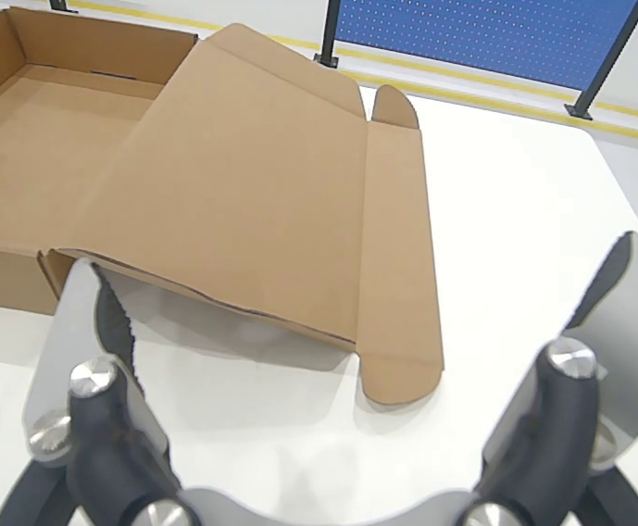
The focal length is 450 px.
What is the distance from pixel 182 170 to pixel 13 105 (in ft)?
0.843

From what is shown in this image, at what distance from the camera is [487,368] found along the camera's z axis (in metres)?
0.322

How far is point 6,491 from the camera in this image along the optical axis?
23.8 cm

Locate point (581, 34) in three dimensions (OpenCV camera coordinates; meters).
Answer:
(1.326, -1.146, 2.072)

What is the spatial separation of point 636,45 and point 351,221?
252.3 cm

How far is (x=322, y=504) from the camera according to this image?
255mm

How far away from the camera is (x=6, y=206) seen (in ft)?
1.184

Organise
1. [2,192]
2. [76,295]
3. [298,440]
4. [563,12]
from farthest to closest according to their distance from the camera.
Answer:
[563,12] → [2,192] → [298,440] → [76,295]

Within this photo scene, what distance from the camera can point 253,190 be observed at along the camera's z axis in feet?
1.170

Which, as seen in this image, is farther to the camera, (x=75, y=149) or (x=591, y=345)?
(x=75, y=149)

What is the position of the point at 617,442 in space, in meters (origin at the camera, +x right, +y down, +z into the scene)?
(0.055, 0.033, 0.080)

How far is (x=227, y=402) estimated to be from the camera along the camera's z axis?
285 millimetres

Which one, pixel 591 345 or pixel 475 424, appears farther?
pixel 475 424

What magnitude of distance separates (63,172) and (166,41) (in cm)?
18.7

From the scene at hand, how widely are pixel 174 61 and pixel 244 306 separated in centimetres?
34.0

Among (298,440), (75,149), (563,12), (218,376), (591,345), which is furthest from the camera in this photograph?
(563,12)

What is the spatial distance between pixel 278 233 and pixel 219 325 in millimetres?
80

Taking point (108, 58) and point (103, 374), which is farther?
point (108, 58)

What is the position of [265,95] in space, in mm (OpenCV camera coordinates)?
(-53, -172, 446)

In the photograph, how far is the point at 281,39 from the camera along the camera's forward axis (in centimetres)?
235.6

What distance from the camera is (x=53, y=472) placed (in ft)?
0.273

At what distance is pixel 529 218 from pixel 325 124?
23.0 centimetres

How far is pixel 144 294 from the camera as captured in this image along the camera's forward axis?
1.072 ft
